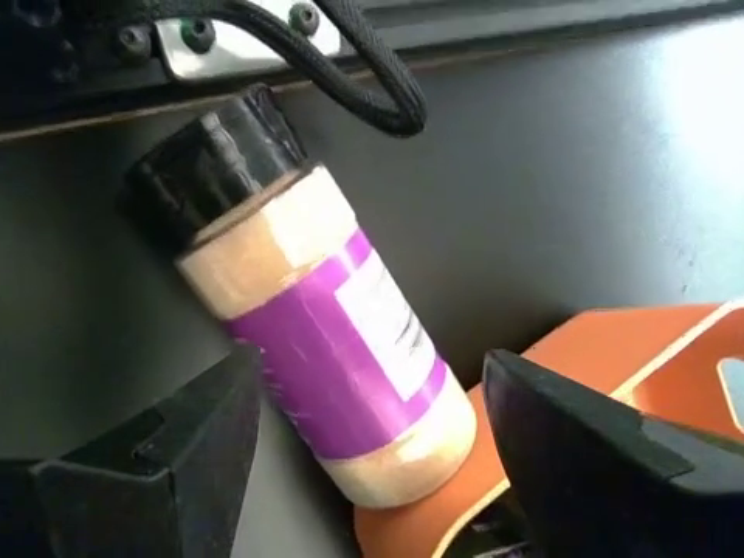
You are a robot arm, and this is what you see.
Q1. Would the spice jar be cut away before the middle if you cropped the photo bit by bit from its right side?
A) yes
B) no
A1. B)

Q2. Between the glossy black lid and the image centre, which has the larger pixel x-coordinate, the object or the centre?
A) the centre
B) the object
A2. A)

